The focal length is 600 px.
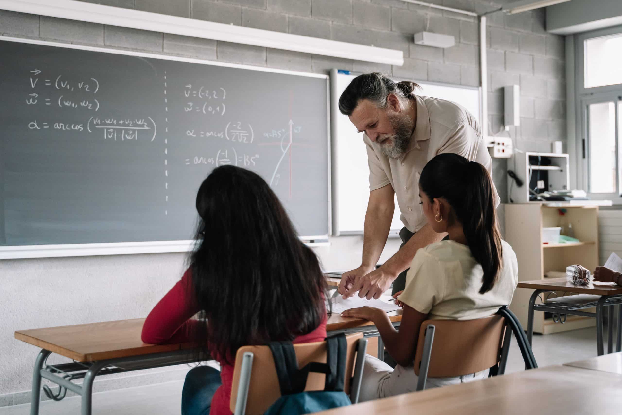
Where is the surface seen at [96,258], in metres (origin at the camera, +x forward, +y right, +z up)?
(3.42, -1.22, -0.29)

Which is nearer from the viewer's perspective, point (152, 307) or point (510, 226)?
point (152, 307)

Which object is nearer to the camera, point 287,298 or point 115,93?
point 287,298

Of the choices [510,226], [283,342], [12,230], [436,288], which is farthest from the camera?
[510,226]

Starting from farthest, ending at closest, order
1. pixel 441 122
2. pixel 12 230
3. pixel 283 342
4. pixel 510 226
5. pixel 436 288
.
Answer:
pixel 510 226
pixel 12 230
pixel 441 122
pixel 436 288
pixel 283 342

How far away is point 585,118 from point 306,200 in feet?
10.3

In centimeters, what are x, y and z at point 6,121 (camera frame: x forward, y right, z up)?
(312, -158, 45)

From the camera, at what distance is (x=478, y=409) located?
0.65 meters

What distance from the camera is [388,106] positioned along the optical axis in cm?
224

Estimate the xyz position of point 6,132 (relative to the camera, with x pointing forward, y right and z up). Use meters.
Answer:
(3.12, -1.58, 0.39)

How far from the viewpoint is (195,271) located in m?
1.39

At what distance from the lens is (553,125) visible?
570 cm

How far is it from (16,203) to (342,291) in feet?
6.55

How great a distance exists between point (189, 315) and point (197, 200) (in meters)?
0.28

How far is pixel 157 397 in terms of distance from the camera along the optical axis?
10.9ft

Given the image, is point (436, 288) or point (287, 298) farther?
point (436, 288)

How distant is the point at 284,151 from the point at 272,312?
8.91 ft

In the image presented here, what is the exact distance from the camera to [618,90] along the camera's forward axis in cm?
542

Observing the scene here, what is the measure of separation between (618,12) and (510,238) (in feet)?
7.09

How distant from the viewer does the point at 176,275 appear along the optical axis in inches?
147

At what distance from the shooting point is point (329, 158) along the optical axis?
424 cm

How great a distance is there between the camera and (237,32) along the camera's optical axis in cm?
376

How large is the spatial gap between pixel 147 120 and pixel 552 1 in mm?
3055
